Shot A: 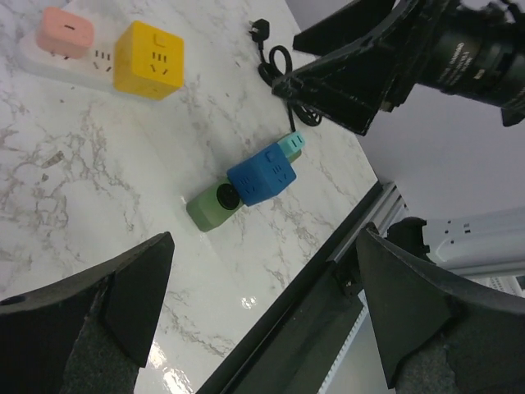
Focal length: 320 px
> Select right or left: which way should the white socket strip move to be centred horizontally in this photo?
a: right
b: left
a
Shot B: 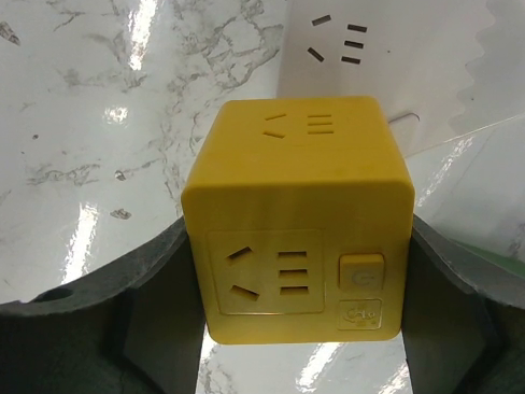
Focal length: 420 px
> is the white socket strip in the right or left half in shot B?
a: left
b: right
b
